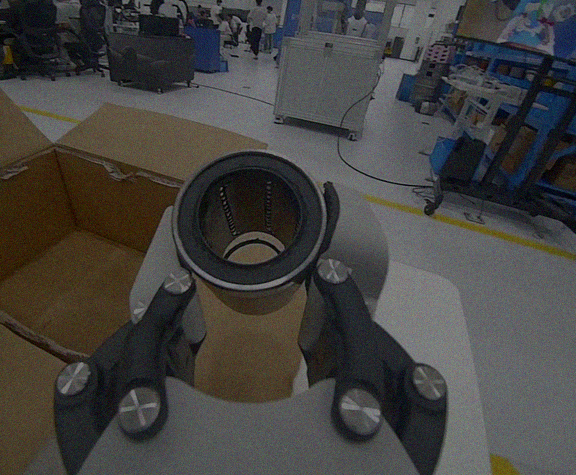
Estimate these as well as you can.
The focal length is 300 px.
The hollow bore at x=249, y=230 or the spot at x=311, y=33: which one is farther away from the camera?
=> spot at x=311, y=33
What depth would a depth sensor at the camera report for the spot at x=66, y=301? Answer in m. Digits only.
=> 0.37
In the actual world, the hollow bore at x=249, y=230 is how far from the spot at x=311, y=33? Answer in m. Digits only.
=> 3.23
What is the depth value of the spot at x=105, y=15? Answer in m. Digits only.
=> 3.31
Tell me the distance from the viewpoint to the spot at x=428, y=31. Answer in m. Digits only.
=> 5.28
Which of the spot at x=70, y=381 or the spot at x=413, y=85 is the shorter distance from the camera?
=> spot at x=70, y=381
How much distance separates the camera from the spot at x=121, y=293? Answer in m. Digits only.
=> 0.40
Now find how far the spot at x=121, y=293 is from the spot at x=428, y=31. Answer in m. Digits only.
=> 6.96
